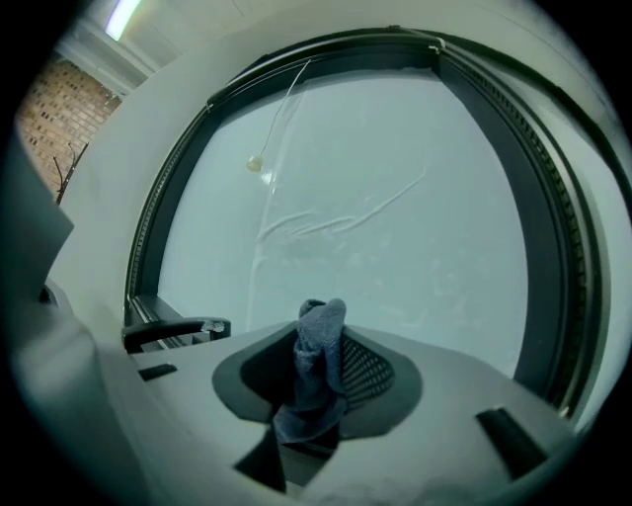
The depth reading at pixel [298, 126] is 26 cm.
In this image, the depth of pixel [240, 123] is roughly 36 cm.
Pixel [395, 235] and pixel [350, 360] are 14 cm apart.
